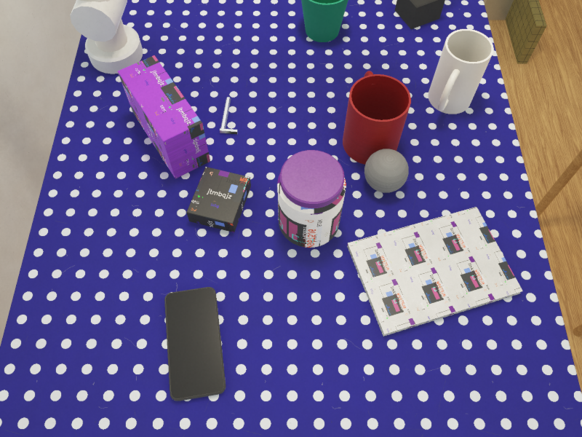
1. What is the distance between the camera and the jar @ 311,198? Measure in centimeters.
67.8 cm
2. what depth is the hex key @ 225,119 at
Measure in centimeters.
88.5 cm
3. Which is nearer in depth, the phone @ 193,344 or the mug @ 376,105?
the phone
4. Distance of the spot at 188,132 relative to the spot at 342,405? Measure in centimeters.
42.0 cm
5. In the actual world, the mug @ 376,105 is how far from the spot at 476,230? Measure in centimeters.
24.6 cm
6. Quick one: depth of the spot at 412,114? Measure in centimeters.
90.3 cm
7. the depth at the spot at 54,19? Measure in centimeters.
128.1 cm
